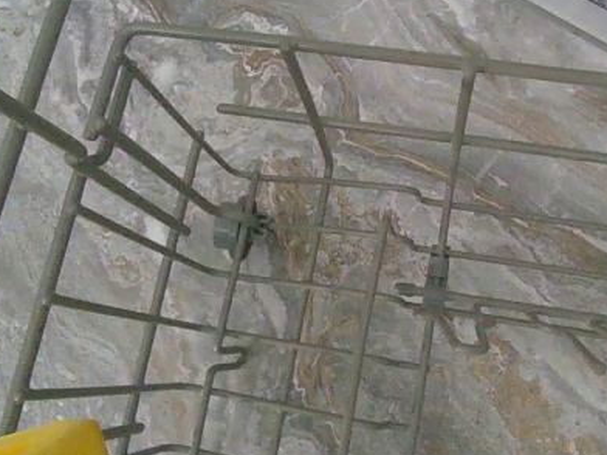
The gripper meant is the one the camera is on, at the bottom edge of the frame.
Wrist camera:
axial distance tip to the rack @ (346, 310) ... 22cm
left/right shift for the rack @ (346, 310) ... left 2cm
